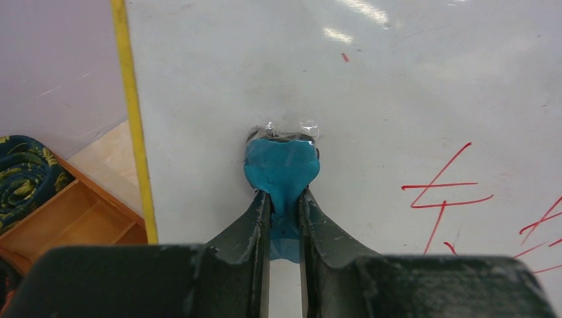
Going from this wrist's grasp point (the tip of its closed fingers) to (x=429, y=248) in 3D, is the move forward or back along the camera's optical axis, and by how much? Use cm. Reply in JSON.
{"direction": "forward", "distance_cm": 5.8}

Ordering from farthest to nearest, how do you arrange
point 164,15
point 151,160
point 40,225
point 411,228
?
point 40,225, point 411,228, point 151,160, point 164,15

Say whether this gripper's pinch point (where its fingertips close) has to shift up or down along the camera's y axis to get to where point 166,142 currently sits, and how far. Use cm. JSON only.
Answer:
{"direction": "up", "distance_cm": 2.8}

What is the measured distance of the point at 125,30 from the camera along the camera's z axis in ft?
0.42

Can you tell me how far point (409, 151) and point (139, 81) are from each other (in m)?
0.16

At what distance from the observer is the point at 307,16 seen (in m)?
0.14

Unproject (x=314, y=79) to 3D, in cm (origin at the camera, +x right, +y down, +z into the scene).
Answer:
(1.5, -4.2, 15.2)

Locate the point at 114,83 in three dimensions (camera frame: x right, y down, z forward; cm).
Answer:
(-22.7, -10.1, 37.6)

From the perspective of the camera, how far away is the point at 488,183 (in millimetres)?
196

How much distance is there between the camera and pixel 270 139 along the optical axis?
13.0 cm

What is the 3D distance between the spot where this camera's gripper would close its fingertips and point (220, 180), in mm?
42

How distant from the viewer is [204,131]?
153 mm

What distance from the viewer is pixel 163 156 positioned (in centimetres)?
15.6

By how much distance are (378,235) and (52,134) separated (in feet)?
1.25

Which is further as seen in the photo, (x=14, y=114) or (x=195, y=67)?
(x=14, y=114)

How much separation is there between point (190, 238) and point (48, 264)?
155 millimetres

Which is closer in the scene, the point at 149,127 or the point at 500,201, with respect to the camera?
the point at 149,127

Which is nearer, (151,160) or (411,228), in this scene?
(151,160)

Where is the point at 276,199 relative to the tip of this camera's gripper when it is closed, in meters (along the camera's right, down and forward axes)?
(-0.004, -0.001, -0.019)

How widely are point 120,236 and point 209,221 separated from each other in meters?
0.13

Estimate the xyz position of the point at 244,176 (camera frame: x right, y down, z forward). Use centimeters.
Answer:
(-2.3, 1.0, 16.1)

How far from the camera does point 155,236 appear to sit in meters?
0.17

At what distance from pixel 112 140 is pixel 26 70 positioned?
0.383 ft

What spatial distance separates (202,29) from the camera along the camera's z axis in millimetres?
136

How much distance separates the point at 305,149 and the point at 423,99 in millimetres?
91

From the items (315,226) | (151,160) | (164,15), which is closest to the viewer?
(315,226)

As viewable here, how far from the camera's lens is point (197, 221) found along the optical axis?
6.99 inches
